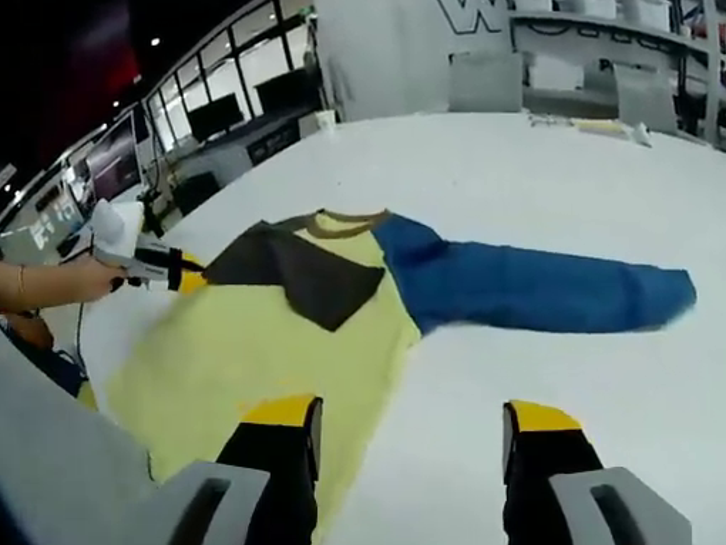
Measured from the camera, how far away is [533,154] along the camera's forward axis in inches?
19.98

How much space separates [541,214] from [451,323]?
8.71 inches

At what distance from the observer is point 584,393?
170 mm

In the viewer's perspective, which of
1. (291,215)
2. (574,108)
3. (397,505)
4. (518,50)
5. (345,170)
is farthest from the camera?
(518,50)

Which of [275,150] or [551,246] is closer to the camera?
[551,246]

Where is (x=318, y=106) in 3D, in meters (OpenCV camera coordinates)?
(-0.455, -1.534, 2.478)

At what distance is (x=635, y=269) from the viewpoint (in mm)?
225

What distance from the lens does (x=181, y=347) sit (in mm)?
332

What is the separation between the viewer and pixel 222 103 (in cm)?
248.8

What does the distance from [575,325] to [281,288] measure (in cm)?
32.2

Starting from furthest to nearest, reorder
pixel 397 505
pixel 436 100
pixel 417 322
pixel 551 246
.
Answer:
1. pixel 436 100
2. pixel 551 246
3. pixel 417 322
4. pixel 397 505

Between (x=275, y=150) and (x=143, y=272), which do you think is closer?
(x=143, y=272)

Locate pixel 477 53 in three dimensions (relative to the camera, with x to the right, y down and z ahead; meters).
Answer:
(0.904, -1.853, 1.903)

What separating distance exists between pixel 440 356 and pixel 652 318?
0.213 meters

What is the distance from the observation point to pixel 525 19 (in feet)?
4.713

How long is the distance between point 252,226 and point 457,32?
100.38 inches

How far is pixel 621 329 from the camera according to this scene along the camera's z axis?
0.192 metres

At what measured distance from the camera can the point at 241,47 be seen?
3189mm

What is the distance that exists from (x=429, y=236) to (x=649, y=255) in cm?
28.3

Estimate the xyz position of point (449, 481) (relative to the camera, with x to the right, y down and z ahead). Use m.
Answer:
(0.052, 0.141, 0.160)

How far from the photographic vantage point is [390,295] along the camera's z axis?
30.1cm

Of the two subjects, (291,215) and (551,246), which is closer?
(551,246)

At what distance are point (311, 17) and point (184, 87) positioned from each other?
361.2cm
